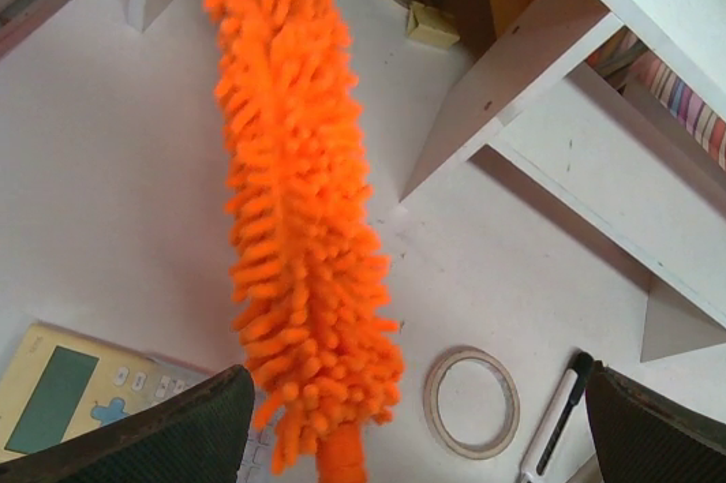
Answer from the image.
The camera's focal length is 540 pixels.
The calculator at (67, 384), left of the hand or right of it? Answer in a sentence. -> Horizontally, the calculator at (67, 384) is offset from the gripper to the left.
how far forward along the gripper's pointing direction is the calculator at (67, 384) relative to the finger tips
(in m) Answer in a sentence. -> Along the gripper's pointing direction, the calculator at (67, 384) lies ahead of the fingertips by 0.081 meters.
